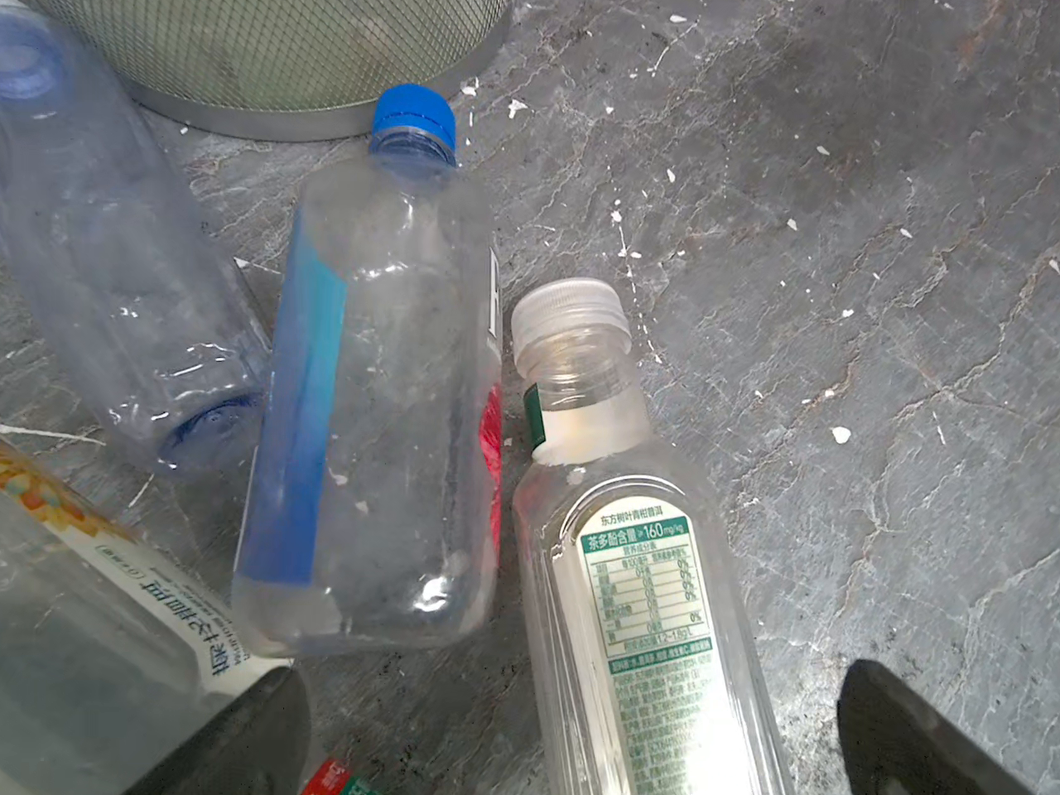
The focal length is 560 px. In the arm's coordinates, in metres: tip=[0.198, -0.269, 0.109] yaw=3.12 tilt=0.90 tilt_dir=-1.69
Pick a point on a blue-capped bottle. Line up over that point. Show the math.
Blue-capped bottle: pixel (383, 398)
Going straight down, the gripper lands at: (550, 694)
Error right in the picture ~ -0.045 m
Error up in the picture ~ 0.067 m
Picture right, in the arm's axes = (cos(yaw), sin(yaw)) = (cos(3.12), sin(3.12)) = (-1.000, 0.022)
Picture up, in the arm's axes = (-sin(yaw), cos(yaw)) = (-0.022, -1.000)
Move = error right * picture right + error up * picture up = -0.045 * (-1.000, 0.022) + 0.067 * (-0.022, -1.000) = (0.044, -0.068) m
Goal = tip + move = (0.198, -0.269) + (0.044, -0.068) = (0.242, -0.337) m
Distance to move = sqrt(0.044**2 + (-0.068)**2) = 0.081 m
Lined up already (within 0.02 m)? 0.081 >= 0.02, so no
